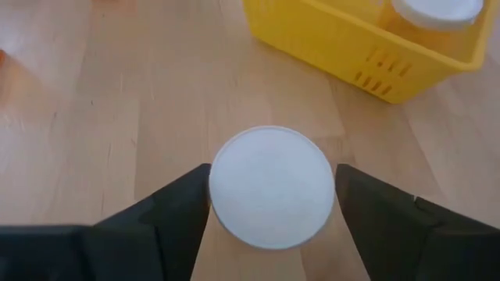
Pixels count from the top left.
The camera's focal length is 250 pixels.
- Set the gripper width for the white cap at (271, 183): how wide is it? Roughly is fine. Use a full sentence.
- The true width of the white cap at (271, 183) is 4 cm.
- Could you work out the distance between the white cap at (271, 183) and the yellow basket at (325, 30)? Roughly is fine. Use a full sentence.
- Between the white cap at (271, 183) and the yellow basket at (325, 30), the distance is 12 cm.
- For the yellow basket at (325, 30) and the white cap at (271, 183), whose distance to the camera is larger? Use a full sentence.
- Depth comparison of the yellow basket at (325, 30) and the white cap at (271, 183): the farther is the yellow basket.
